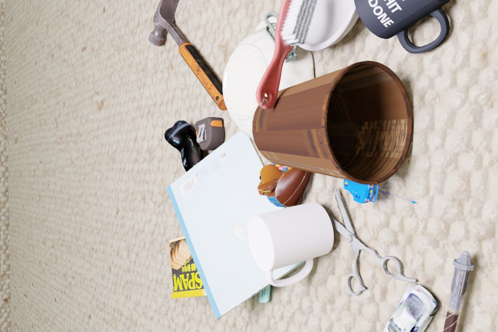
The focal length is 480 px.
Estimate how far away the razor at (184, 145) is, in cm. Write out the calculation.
Edge pixels: (174, 124), (198, 162)
Physical size parallel to the image plane ≈ 8.3 cm
Apparent size = sqrt((198 - 174)^2 + (162 - 124)^2) = 45 px
Depth = focal length * physical size / apparent size = 480 * 8.3 / 45 = 88.5 cm
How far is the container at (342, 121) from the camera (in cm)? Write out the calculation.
Edge pixels: (252, 121), (413, 121)
Physical size parallel to the image plane ≈ 19.5 cm
Apparent size = 413 - 252 = 161 px
Depth = focal length * physical size / apparent size = 480 * 19.5 / 161 = 58.1 cm
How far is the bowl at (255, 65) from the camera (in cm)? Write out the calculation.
Edge pixels: (237, 127), (311, 52)
Physical size parallel to the image plane ≈ 15.9 cm
Apparent size = sqrt((311 - 237)^2 + (127 - 52)^2) = 105 px
Depth = focal length * physical size / apparent size = 480 * 15.9 / 105 = 72.7 cm
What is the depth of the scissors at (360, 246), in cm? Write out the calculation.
Edge pixels: (333, 187), (416, 281)
Physical size parallel to the image plane ≈ 15.9 cm
Apparent size = sqrt((416 - 333)^2 + (281 - 187)^2) = 125 px
Depth = focal length * physical size / apparent size = 480 * 15.9 / 125 = 61.1 cm
